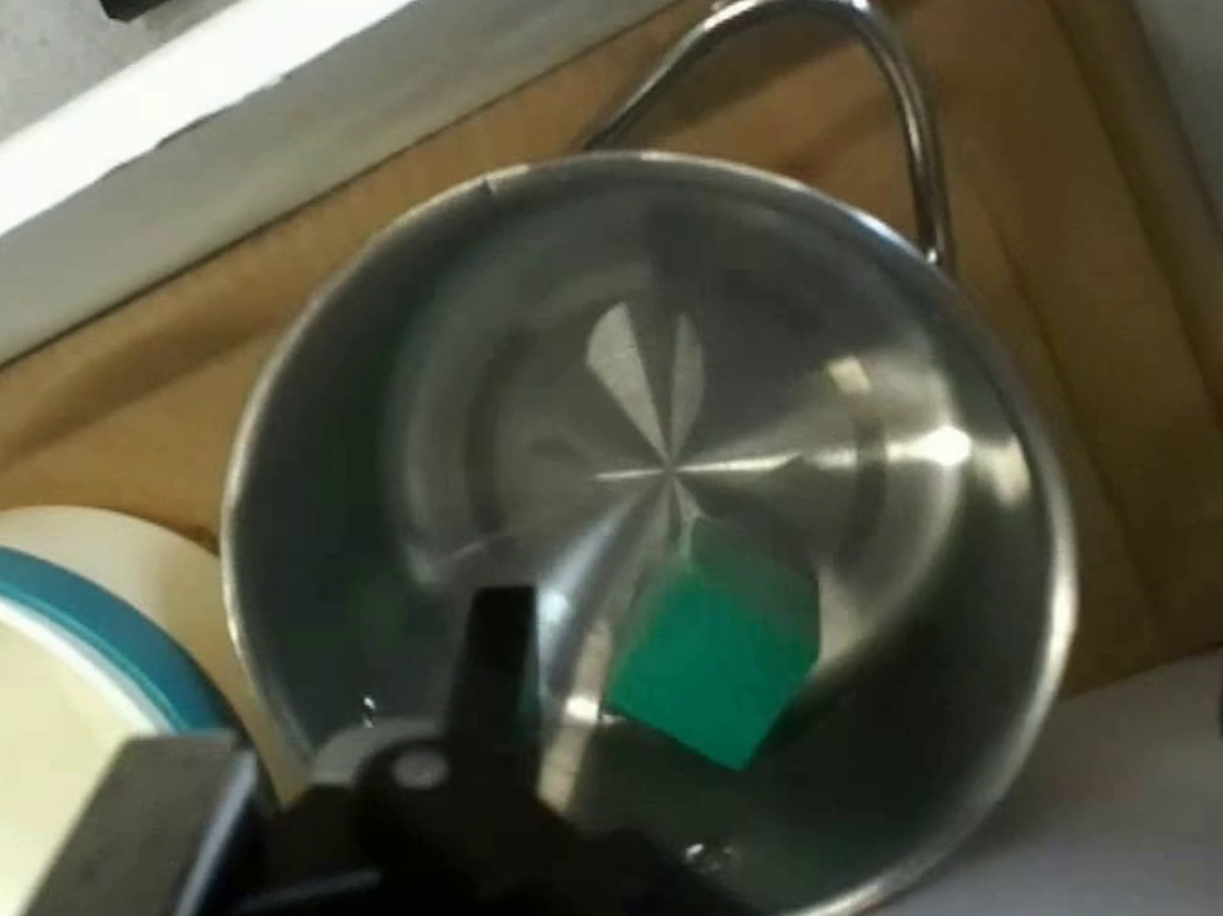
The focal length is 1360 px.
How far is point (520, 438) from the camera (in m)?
0.26
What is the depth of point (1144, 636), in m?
0.24
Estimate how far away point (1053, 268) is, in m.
0.24
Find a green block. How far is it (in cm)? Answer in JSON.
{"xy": [715, 647], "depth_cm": 23.5}
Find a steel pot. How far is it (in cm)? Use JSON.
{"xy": [484, 362], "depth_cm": 24.5}
